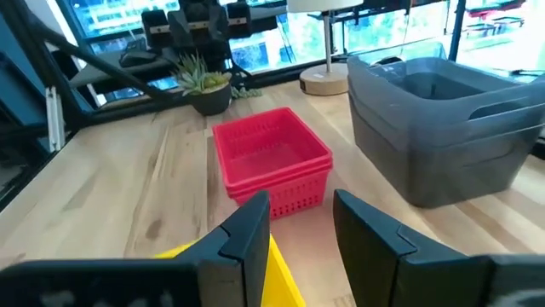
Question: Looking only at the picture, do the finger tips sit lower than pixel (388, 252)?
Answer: no

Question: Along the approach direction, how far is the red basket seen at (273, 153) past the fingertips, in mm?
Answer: 295

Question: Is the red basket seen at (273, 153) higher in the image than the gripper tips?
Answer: yes

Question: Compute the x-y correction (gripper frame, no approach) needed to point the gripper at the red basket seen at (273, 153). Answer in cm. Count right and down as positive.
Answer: -1.6, 9.0

